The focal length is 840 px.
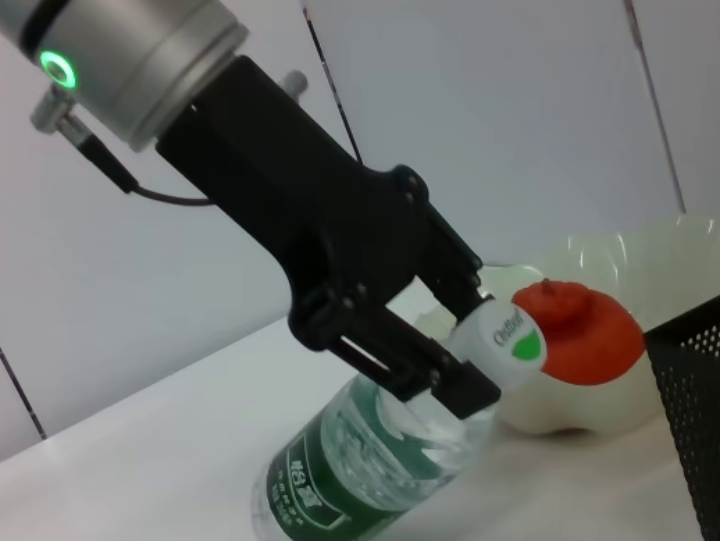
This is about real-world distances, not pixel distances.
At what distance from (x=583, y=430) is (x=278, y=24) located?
56.4cm

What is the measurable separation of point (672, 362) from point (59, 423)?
677 mm

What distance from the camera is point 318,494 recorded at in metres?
0.335

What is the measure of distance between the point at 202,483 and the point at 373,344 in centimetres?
32.6

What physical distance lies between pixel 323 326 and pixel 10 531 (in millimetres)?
439

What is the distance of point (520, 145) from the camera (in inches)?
27.00

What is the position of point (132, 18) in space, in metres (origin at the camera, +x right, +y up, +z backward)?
(-0.066, 0.074, -0.251)

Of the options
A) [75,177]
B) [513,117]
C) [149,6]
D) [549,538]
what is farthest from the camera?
[75,177]

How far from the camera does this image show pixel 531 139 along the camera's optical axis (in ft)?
2.202

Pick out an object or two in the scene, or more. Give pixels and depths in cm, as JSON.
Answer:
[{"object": "white-green cap", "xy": [508, 342], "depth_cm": 30.3}, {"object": "fruit plate", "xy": [695, 253], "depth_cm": 51.4}]

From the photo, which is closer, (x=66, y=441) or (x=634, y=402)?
(x=634, y=402)

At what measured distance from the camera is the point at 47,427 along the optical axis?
802 millimetres

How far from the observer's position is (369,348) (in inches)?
10.94

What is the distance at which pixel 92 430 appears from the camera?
29.67 inches

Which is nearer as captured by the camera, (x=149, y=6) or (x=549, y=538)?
(x=149, y=6)

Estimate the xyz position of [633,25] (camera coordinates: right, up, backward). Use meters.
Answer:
(0.175, 0.156, -0.544)

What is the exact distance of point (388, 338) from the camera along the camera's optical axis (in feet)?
0.907

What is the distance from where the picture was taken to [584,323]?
1.468 ft
